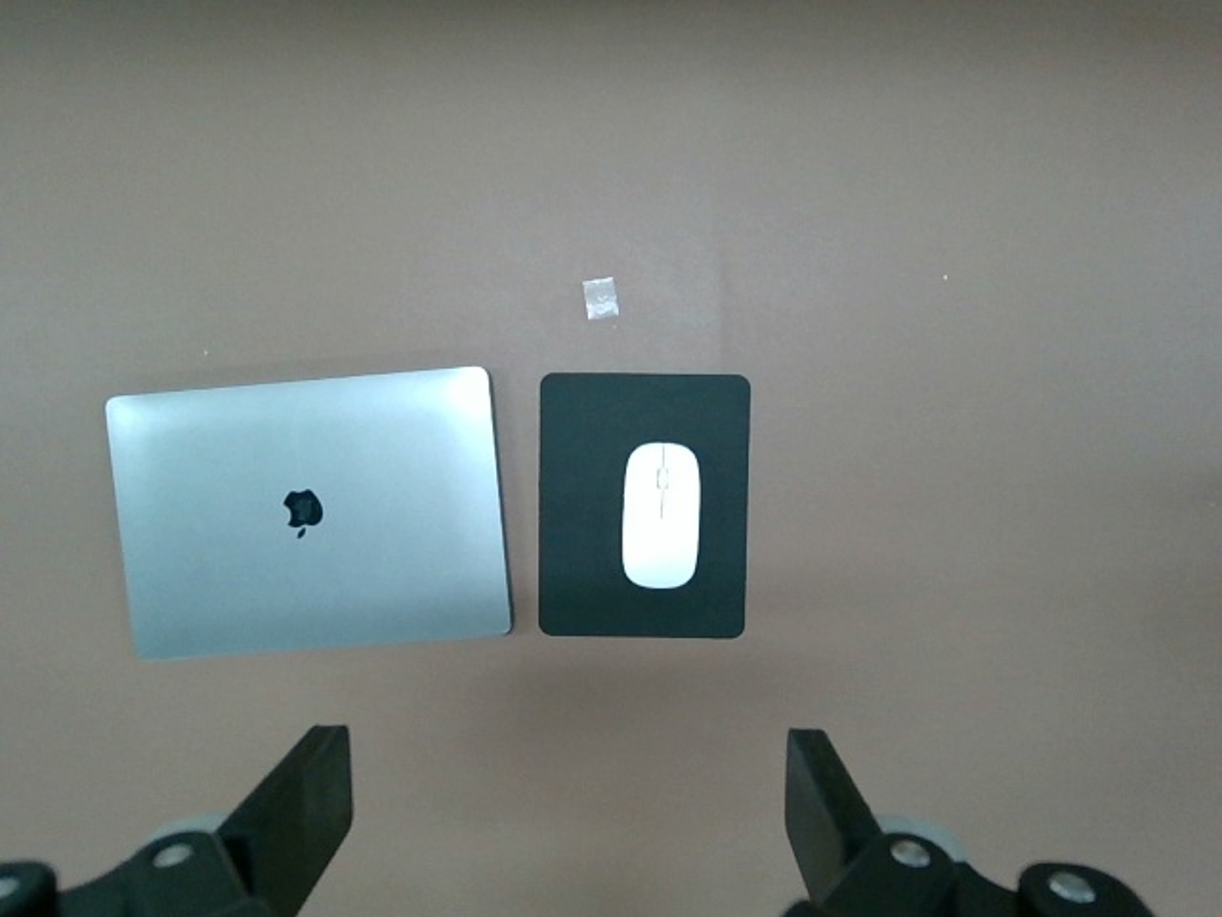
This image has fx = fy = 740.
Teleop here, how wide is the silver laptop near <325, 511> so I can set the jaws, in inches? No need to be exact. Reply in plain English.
The width across the silver laptop near <325, 511> works out to 8 inches.
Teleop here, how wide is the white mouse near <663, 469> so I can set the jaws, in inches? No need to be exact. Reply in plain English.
The width across the white mouse near <663, 469> works out to 2 inches.
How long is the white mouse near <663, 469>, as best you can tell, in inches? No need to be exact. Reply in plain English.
Measured end to end, the white mouse near <663, 469> is approximately 4 inches.
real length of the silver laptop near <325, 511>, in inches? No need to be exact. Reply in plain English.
A ruler laid along the silver laptop near <325, 511> would read about 12 inches.
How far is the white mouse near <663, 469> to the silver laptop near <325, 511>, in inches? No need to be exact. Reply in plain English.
As the crow flies, the white mouse near <663, 469> to the silver laptop near <325, 511> is 11 inches.
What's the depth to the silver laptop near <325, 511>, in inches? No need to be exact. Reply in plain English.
The silver laptop near <325, 511> has a depth from the camera of 23 inches.
